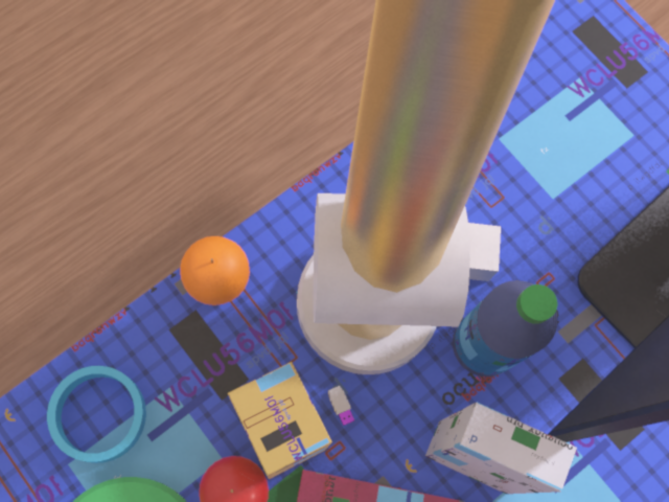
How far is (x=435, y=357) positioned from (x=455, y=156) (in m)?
0.43

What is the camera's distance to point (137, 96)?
65.16 inches

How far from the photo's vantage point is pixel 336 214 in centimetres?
69.0

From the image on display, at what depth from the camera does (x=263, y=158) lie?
5.365ft

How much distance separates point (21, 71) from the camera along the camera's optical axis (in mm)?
1655

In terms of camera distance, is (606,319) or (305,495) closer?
(305,495)

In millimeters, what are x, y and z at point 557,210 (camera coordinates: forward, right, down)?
(940, 238, -43)

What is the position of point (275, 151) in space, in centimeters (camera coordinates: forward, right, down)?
(164.1, -11.2, -18.9)

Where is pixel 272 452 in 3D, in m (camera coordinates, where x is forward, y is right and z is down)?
(0.736, -0.053, 0.171)

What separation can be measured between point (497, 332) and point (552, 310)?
2.35 inches

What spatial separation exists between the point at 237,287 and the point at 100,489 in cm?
23.1

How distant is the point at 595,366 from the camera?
0.90 meters

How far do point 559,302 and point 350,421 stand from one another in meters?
0.25

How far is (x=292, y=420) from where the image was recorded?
0.74 m

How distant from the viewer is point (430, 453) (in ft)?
2.74

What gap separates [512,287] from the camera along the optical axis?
2.479 feet

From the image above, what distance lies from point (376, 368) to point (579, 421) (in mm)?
215

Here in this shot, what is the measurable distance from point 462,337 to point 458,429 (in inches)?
5.07

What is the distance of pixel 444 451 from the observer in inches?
30.08
